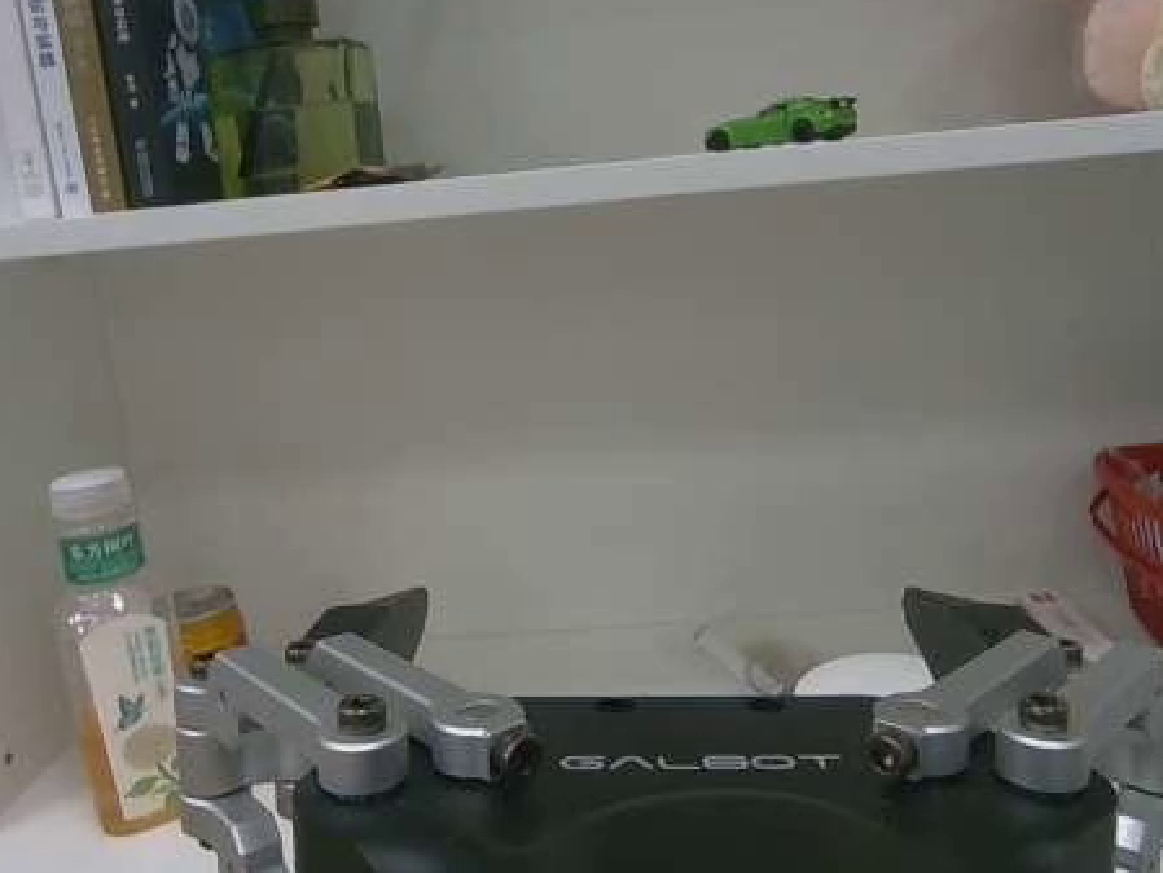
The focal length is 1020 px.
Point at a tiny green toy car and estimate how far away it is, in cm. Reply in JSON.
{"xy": [786, 125], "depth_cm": 52.0}
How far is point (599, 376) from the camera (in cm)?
75.2
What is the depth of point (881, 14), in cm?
69.3
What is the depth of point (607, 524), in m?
0.774
